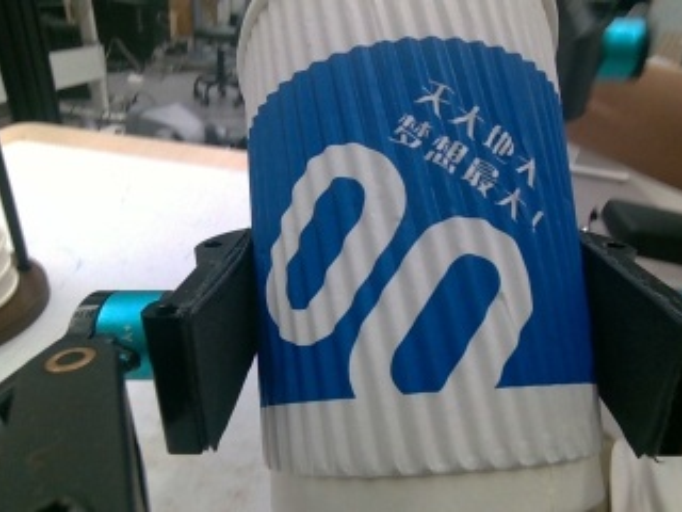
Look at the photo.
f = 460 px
[request] Figure out whether the spot at pixel x=175, y=69 or the spot at pixel x=559, y=225 is nearer the camera.
[reply] The spot at pixel x=559, y=225.
[request] Figure out whether the spot at pixel x=148, y=60 or the spot at pixel x=335, y=222 is nearer the camera.
[reply] The spot at pixel x=335, y=222.
[request] Figure out whether the spot at pixel x=337, y=75 or the spot at pixel x=7, y=184 is nearer the camera.
[reply] The spot at pixel x=337, y=75.
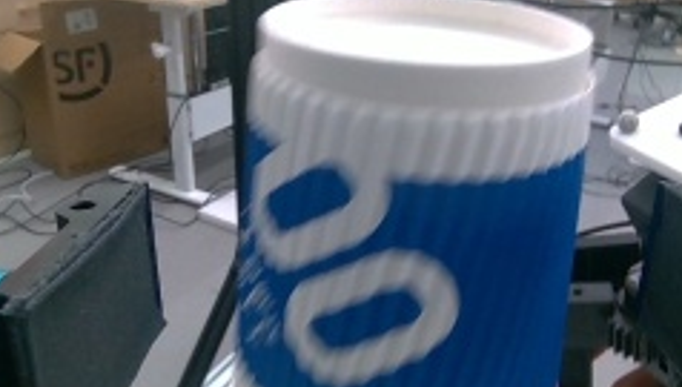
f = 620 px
[request] Figure out whether the spot at pixel x=118, y=379 or the spot at pixel x=202, y=190 is nearer the camera.
[reply] The spot at pixel x=118, y=379.
[request] Figure out whether the spot at pixel x=224, y=110 or the spot at pixel x=640, y=227 is nearer the camera.
[reply] The spot at pixel x=640, y=227.
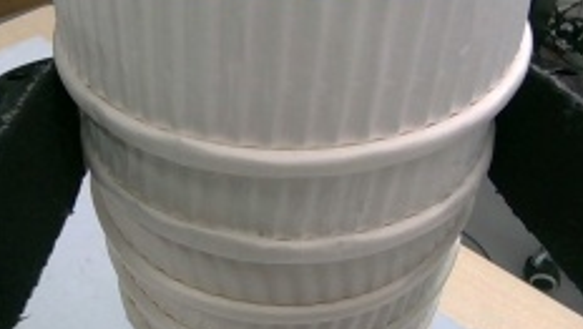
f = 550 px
[request] Figure out whether the spot at pixel x=54, y=119 or the spot at pixel x=96, y=13 is nearer the camera.
[reply] The spot at pixel x=96, y=13.
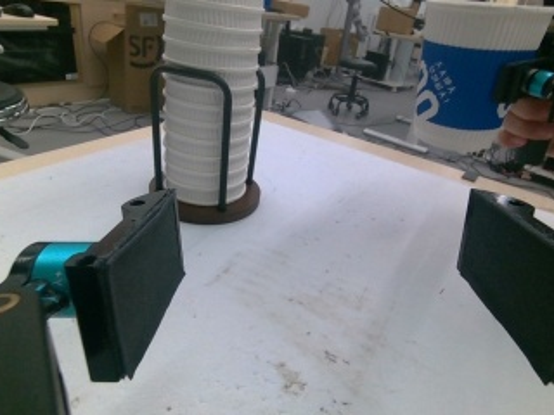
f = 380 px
[request] Figure out whether the spot at pixel x=414, y=386 or the spot at pixel x=127, y=315 is nearer the camera.
[reply] The spot at pixel x=127, y=315.
